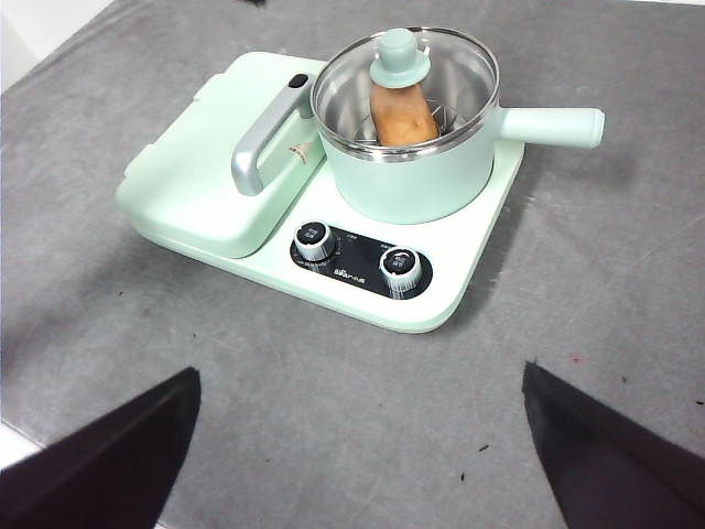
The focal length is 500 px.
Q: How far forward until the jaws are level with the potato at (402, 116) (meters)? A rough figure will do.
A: 0.32 meters
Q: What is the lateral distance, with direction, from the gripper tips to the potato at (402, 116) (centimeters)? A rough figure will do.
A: right by 3 centimeters
